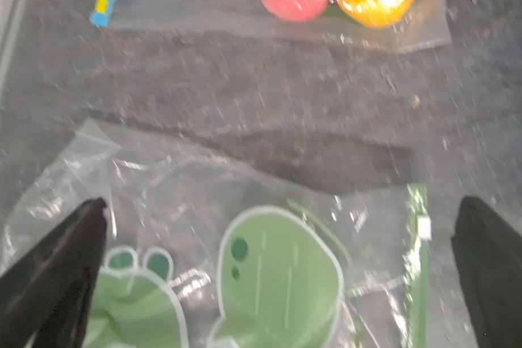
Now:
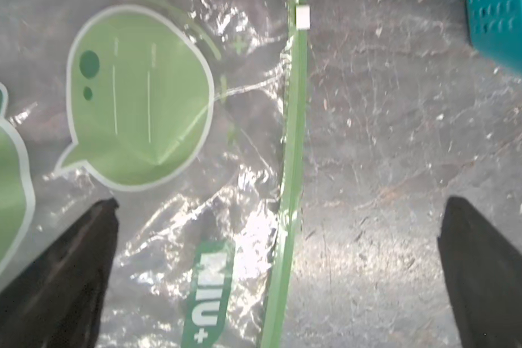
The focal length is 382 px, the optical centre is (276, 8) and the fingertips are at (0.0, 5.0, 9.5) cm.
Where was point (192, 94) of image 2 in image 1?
[326, 294]
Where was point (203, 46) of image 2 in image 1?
[337, 252]
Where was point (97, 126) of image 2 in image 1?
[240, 304]
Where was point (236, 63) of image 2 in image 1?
[363, 265]
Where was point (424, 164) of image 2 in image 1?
out of view
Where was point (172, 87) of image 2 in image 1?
[310, 285]
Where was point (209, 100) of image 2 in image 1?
[339, 298]
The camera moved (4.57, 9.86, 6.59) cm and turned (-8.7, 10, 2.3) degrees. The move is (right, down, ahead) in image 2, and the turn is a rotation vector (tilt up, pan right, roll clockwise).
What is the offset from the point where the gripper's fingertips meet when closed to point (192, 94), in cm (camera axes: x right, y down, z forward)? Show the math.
In image 1: (326, 294)
Lens distortion: small, but non-square pixels can throw off triangulation
Depth by eye: about 25.5 cm
Right of the camera: about -5.7 cm
Down from the camera: about 5.4 cm
Offset = (right, down, depth) - fingertips = (-5.7, 5.4, 25.5) - (0.0, 5.0, 9.5) = (-5.7, 0.4, 16.0) cm
Between the fingers? no
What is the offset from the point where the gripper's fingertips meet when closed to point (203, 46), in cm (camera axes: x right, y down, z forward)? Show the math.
In image 1: (337, 252)
Lens distortion: small, but non-square pixels can throw off triangulation
Depth by eye: about 26.1 cm
Right of the camera: about -5.0 cm
Down from the camera: about 2.4 cm
Offset = (right, down, depth) - fingertips = (-5.0, 2.4, 26.1) - (0.0, 5.0, 9.5) = (-5.0, -2.6, 16.6) cm
Between the fingers? no
